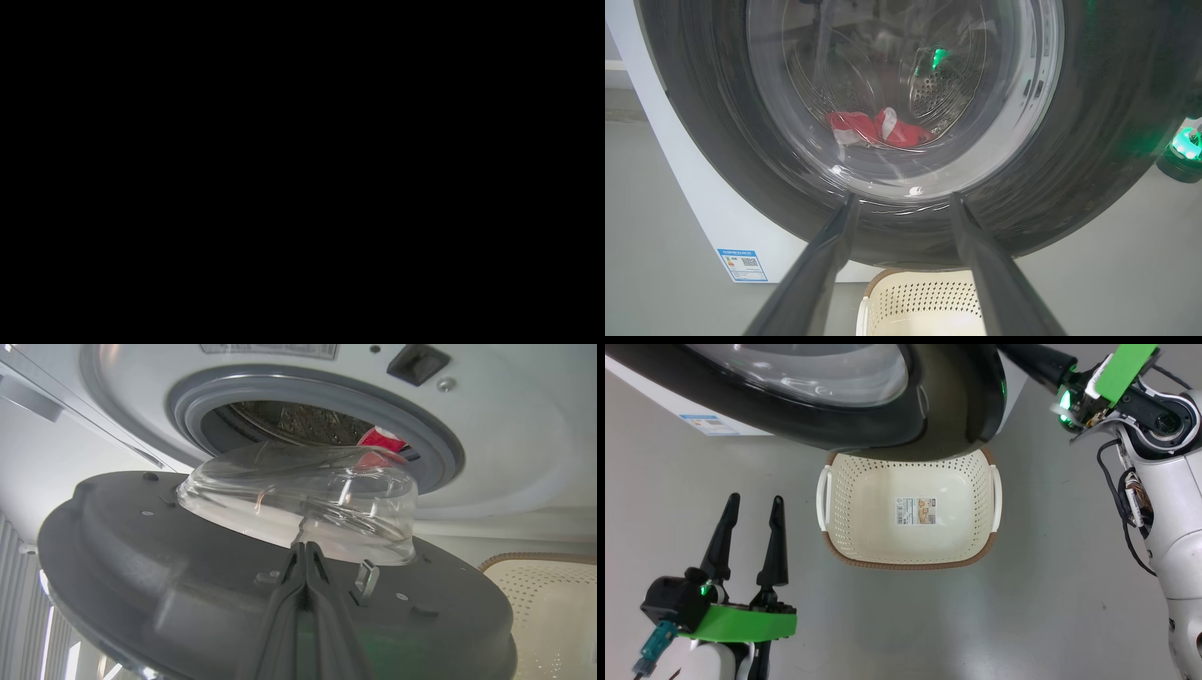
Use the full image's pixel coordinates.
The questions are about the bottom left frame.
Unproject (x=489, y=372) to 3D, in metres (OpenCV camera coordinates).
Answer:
(0.092, -0.066, 0.103)

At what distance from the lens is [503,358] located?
0.093m

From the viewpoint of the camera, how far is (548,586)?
0.324 metres

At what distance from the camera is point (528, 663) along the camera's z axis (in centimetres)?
33.6

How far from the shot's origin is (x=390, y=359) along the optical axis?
11.2cm

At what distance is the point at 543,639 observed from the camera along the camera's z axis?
0.341 metres

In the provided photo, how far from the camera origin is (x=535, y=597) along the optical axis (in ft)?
1.107

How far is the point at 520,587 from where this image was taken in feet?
1.104

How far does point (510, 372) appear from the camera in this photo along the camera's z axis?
99mm

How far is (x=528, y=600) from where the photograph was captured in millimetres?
340
